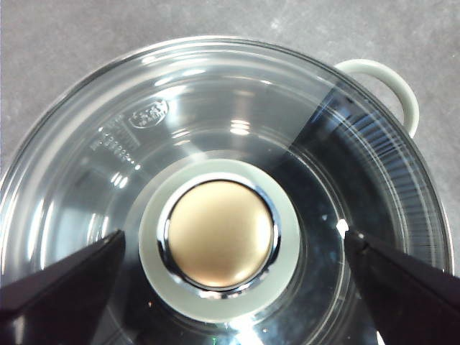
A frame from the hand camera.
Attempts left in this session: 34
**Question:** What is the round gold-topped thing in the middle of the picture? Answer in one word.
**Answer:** Knob

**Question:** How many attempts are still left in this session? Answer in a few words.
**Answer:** 34 attempts

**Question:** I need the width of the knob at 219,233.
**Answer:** approx. 4.0 cm

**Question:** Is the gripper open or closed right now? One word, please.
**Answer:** Open

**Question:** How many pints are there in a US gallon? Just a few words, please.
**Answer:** Eight pints

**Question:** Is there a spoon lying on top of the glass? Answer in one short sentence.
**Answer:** No, there is no spoon on the glass.

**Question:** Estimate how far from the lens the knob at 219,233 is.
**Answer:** approx. 12.4 cm

